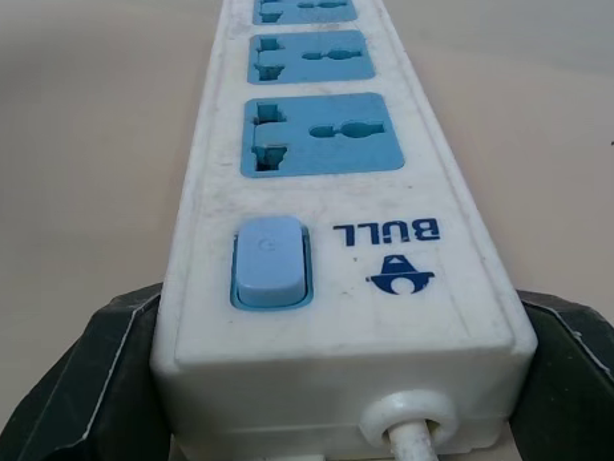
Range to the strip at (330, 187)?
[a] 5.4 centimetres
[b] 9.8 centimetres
[b] 9.8 centimetres
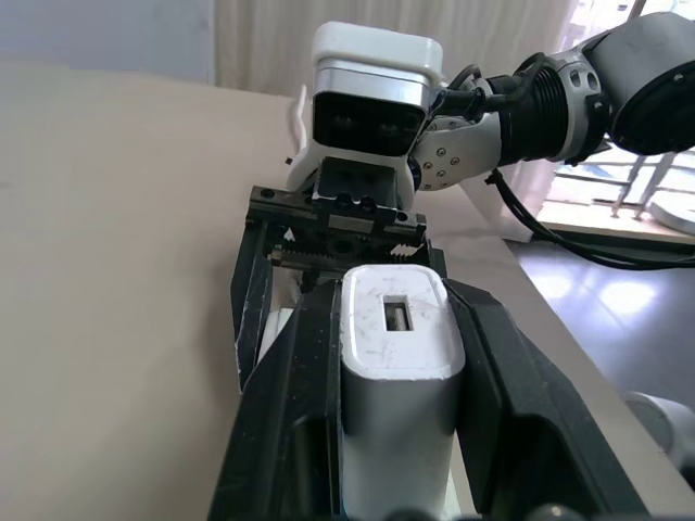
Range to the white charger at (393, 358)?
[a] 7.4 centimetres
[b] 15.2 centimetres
[a] 7.4 centimetres
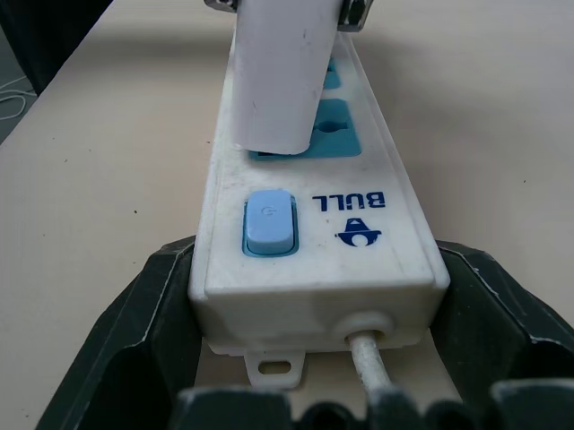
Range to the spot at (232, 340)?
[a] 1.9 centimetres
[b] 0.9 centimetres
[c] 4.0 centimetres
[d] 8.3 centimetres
[d] 8.3 centimetres
